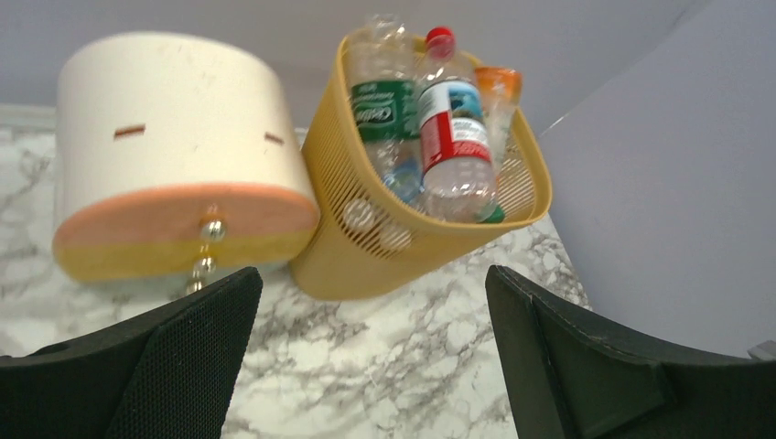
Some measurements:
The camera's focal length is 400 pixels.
[INFO] the bottle at (459, 176) depth value (cm): 33.3
[INFO] the bottle at (459, 176) grasp width (cm): 5.7
